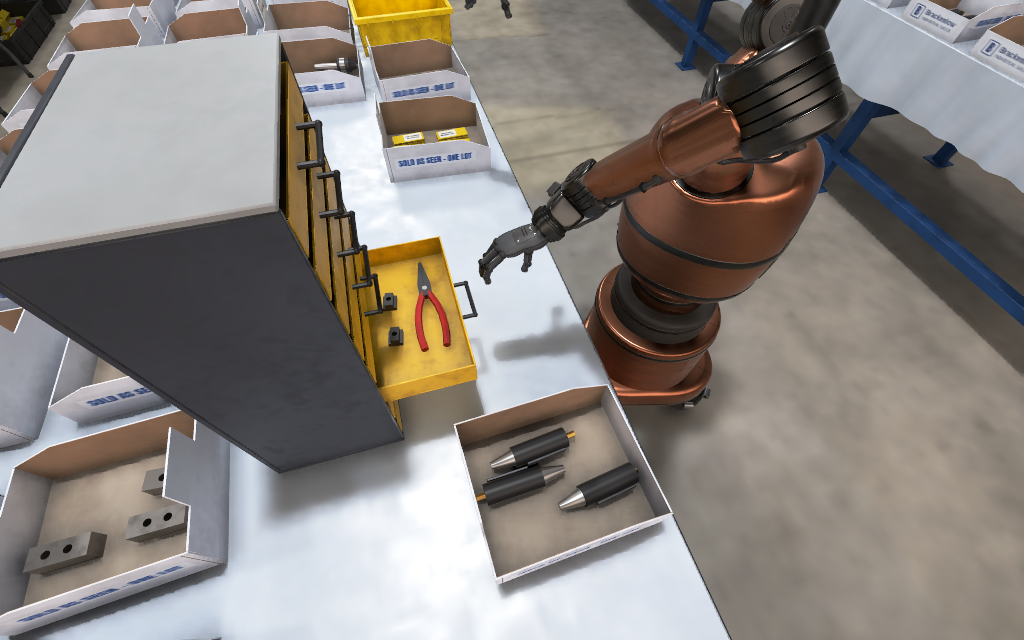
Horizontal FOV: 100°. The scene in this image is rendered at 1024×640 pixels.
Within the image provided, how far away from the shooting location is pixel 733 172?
2.548 feet

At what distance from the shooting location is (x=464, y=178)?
1333 mm

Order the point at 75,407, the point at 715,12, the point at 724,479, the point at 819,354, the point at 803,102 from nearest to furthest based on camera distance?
the point at 803,102
the point at 75,407
the point at 724,479
the point at 819,354
the point at 715,12

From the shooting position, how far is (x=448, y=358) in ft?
2.592

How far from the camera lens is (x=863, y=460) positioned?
1.603 m

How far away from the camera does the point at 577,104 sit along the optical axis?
2958mm

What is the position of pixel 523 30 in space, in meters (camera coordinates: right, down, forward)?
(0.095, -2.398, 3.590)

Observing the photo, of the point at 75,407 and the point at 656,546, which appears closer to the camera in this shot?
the point at 656,546

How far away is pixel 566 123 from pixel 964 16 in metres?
1.825

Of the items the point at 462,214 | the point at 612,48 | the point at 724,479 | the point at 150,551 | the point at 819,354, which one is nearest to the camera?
the point at 150,551

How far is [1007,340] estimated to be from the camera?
1917 mm

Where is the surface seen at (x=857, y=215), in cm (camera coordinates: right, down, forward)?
(188.6, -57.1, 236.6)

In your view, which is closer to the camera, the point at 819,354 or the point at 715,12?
the point at 819,354

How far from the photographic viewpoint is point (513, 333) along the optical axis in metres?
1.015

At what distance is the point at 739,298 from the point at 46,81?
2778 mm

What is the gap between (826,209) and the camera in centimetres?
239.0

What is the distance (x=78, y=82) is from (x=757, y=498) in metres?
1.916

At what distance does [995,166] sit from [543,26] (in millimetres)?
3176

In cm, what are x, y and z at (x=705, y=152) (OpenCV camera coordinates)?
(20.7, -17.9, 46.3)

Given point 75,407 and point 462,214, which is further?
point 462,214

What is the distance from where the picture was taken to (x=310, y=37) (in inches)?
65.87

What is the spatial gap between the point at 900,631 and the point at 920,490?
49.6cm

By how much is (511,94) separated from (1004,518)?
3210 millimetres
